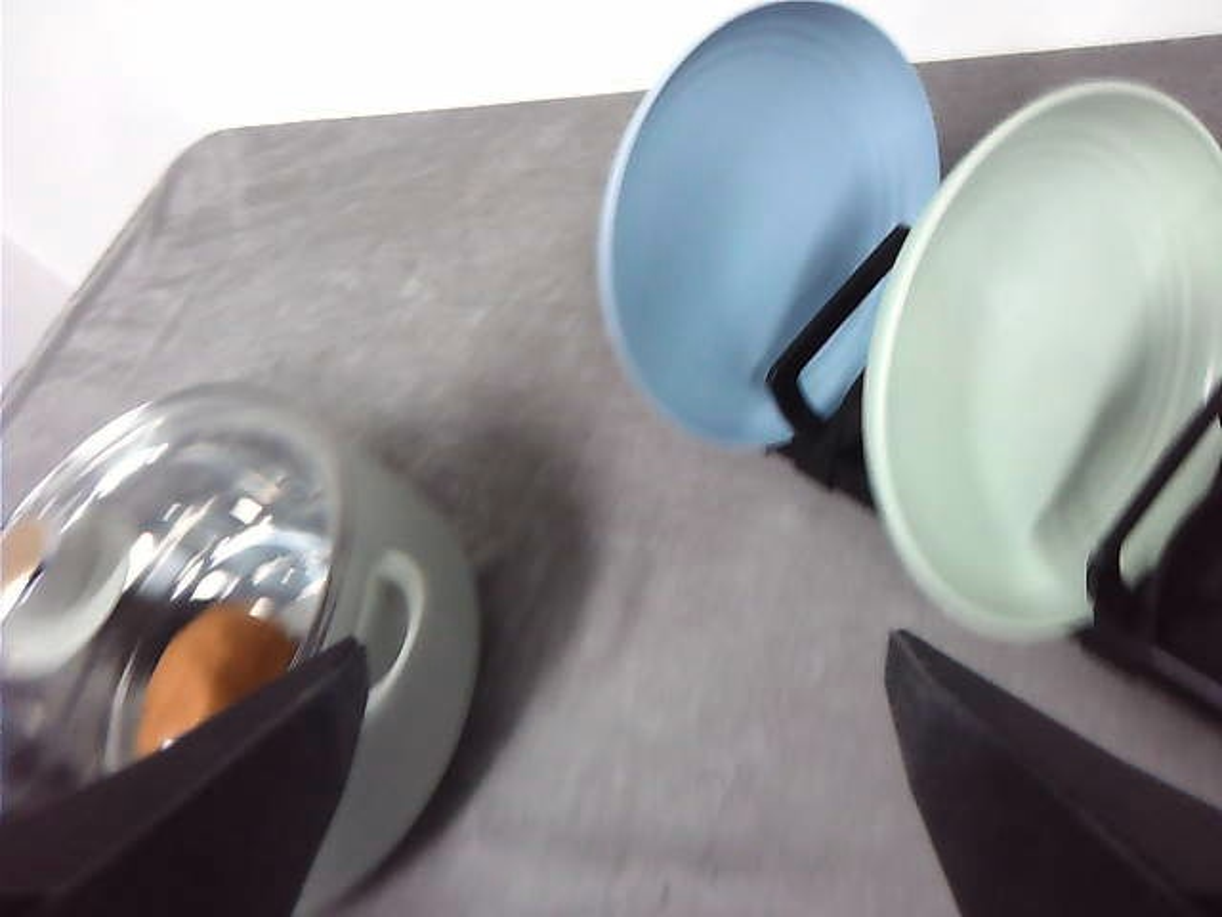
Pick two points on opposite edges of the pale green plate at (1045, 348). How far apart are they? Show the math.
Real size ≈ 19.3 cm
Edges: (917, 579), (1173, 101)
Apparent size = √((1173 - 917)² + (579 - 101)²) = 542 px
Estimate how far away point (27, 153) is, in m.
1.125
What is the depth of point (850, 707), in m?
0.391
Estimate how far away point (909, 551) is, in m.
0.302
